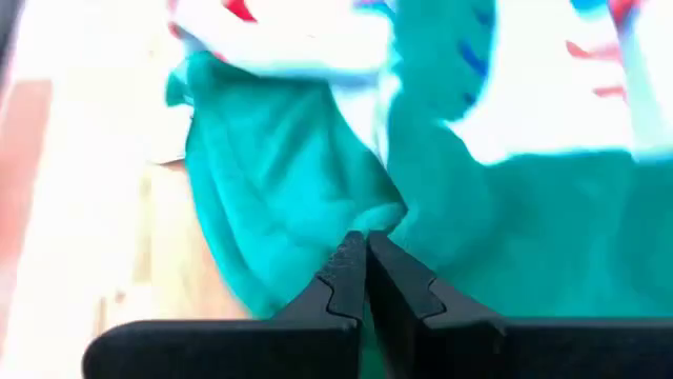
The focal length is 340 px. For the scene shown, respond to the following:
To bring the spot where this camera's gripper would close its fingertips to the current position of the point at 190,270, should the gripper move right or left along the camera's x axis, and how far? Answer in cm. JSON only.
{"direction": "left", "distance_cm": 10.6}

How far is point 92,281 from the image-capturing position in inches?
8.67

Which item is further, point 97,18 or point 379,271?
point 97,18

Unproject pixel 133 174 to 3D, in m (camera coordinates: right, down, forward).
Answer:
(-0.151, -0.012, 0.252)

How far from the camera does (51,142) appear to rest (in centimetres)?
26.6

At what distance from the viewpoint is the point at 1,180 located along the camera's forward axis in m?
0.253

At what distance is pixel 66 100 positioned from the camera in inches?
11.12

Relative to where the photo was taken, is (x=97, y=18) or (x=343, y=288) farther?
(x=97, y=18)

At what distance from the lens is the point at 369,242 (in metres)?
0.095

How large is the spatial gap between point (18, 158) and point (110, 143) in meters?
0.070

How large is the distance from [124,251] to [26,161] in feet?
0.388

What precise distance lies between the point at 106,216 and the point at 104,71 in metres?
0.140

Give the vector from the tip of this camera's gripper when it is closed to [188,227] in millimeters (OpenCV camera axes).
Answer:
(-112, 7, 124)

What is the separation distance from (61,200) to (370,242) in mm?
257

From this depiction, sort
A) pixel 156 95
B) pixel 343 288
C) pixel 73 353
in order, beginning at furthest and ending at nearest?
pixel 156 95
pixel 73 353
pixel 343 288

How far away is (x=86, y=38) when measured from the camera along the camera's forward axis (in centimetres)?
31.1

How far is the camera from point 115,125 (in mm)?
270

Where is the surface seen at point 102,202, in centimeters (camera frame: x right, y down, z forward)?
(-16.8, 0.9, 24.3)

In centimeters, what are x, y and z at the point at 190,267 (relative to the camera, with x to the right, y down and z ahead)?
(-9.5, 5.0, 22.2)

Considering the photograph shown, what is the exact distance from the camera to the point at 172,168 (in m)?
0.253

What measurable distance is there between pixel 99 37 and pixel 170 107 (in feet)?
0.386

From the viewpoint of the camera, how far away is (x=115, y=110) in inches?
10.90

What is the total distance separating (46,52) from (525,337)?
1.364ft

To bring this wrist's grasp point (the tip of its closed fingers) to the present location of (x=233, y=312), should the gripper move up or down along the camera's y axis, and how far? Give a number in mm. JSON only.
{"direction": "down", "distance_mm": 56}

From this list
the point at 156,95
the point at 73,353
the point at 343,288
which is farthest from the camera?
the point at 156,95

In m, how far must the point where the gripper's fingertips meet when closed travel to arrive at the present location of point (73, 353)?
0.209

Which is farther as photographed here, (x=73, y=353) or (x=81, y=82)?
(x=81, y=82)
